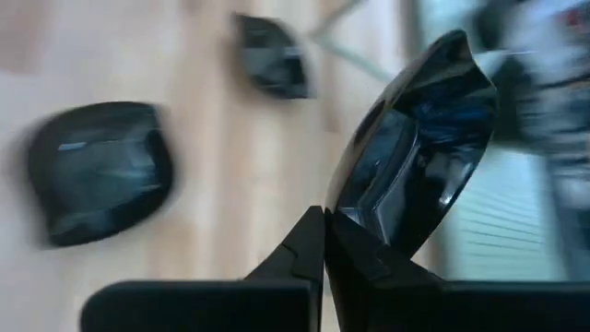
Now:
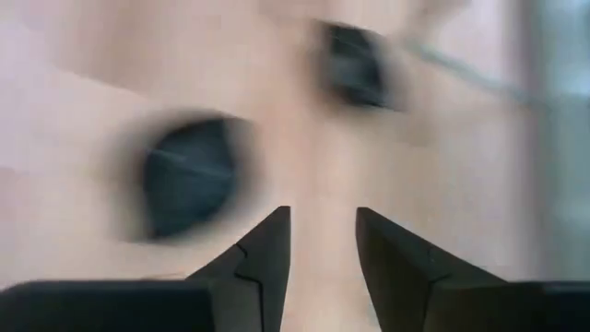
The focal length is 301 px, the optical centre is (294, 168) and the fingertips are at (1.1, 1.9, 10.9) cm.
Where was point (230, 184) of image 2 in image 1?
[158, 173]
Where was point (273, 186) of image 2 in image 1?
[201, 174]
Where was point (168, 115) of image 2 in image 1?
[84, 103]
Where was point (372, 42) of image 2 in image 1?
[285, 34]
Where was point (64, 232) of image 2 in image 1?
out of view
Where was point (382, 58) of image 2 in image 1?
[294, 50]
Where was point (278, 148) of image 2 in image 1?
[202, 136]
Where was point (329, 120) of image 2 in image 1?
[248, 109]
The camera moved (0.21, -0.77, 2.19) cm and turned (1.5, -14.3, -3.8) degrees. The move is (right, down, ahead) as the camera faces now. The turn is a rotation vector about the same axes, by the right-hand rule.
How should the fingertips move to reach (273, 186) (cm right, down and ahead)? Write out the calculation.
Same point in image 1: (201, 174)
Lens distortion: small
Without the rotation = (201, 174) rotated by (-1.5, 14.3, 3.8) degrees = (278, 178)
Disparity in y = 178 - 186 = -8 px, too small to triangulate
Depth by eye ≈ 26.0 cm
Right of the camera = (x - centre x) · depth / focal length = (273 - 294) · 26.0 / 301 = -1.8 cm
Down from the camera = (y - centre y) · depth / focal length = (186 - 168) · 26.0 / 301 = 1.6 cm
From the fingertips = (right, down, depth) - fingertips = (-1.8, 1.6, 26.0) - (1.1, 1.9, 10.9) = (-2.9, -0.3, 15.1) cm
Would the fingertips close on that exact spot? no
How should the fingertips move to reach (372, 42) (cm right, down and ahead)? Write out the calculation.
Same point in image 1: (285, 34)
Lens distortion: small
Without the rotation = (285, 34) rotated by (-1.5, 14.3, 3.8) degrees = (370, 42)
Disparity in x = 370 - 372 = -2 px, too small to triangulate
Depth by eye ≈ 30.5 cm
Right of the camera = (x - centre x) · depth / focal length = (372 - 294) · 30.5 / 301 = 7.9 cm
Down from the camera = (y - centre y) · depth / focal length = (42 - 168) · 30.5 / 301 = -12.8 cm
From the fingertips = (right, down, depth) - fingertips = (7.9, -12.8, 30.5) - (1.1, 1.9, 10.9) = (6.8, -14.7, 19.6) cm
Would the fingertips close on that exact spot? no
